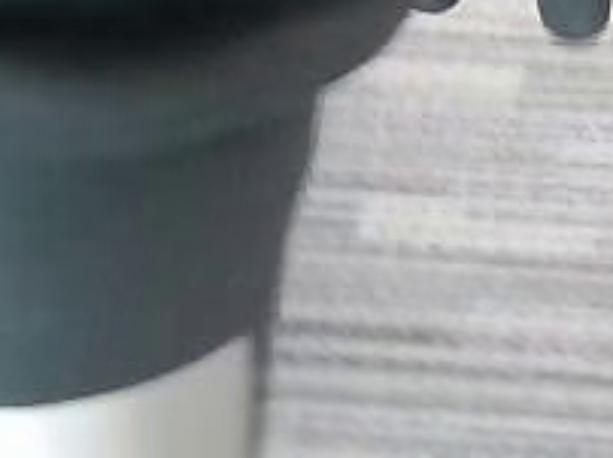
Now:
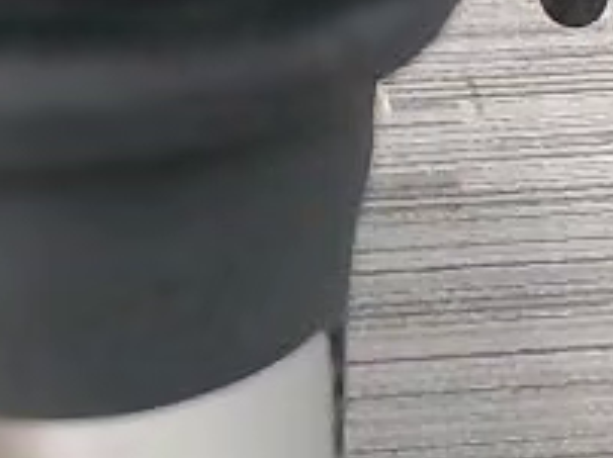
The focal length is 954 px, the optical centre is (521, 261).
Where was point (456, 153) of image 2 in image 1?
out of view
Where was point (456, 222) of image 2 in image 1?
hidden
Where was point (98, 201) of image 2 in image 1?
on the gripper
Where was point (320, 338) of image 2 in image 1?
on the gripper
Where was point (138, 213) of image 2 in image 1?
on the gripper
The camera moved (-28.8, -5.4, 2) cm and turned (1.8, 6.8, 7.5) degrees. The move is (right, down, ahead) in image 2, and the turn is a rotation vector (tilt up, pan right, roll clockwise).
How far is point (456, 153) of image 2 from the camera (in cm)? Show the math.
In image 1: out of view, so can't triangulate
Depth by eye ≈ 59.7 cm
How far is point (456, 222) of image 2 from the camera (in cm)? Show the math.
In image 1: hidden, so can't triangulate
Depth by eye ≈ 58.0 cm
